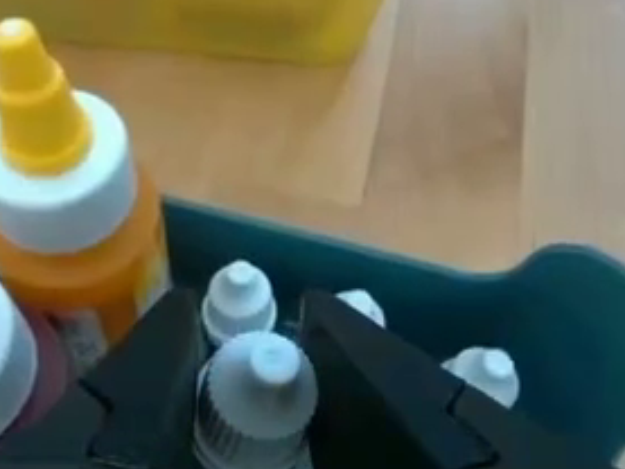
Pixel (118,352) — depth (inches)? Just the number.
3
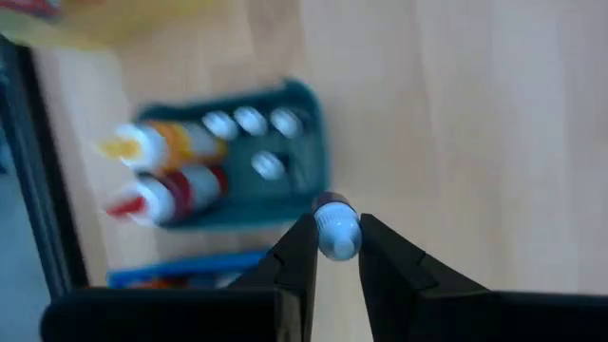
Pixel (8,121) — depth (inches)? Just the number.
13
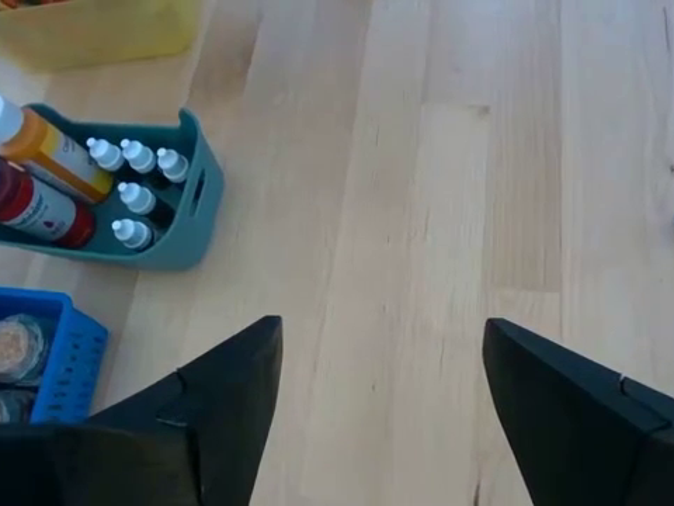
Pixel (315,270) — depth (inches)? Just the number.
12
